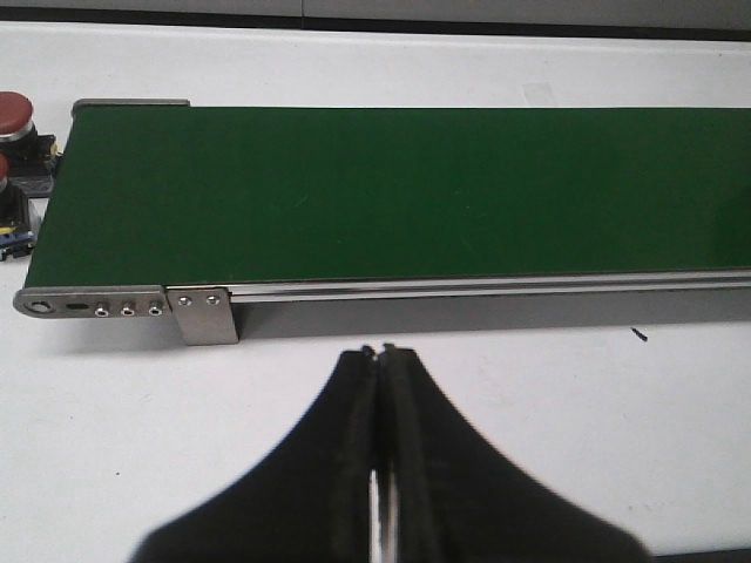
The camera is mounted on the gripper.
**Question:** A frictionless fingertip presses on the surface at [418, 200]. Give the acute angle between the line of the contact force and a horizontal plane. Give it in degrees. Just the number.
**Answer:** 90

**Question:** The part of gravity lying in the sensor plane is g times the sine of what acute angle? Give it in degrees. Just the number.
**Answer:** 32

